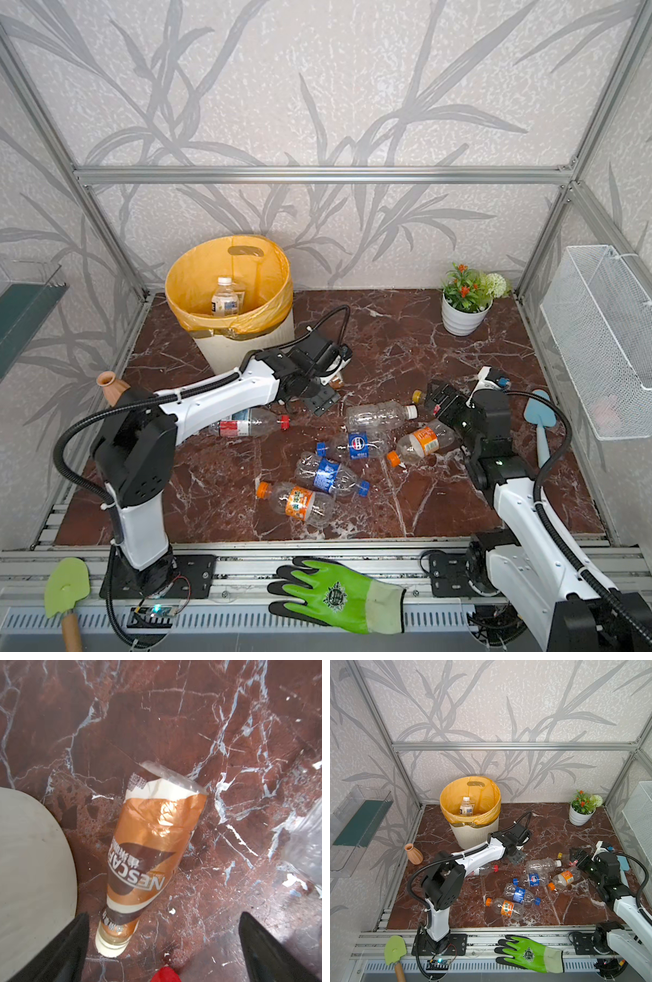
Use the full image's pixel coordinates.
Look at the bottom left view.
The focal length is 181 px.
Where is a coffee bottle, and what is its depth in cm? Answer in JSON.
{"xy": [152, 838], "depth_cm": 11.8}
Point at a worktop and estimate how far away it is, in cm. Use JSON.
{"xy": [185, 730], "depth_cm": 16.8}
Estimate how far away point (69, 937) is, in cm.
7.6
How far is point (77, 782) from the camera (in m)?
0.204
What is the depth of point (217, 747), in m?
0.161
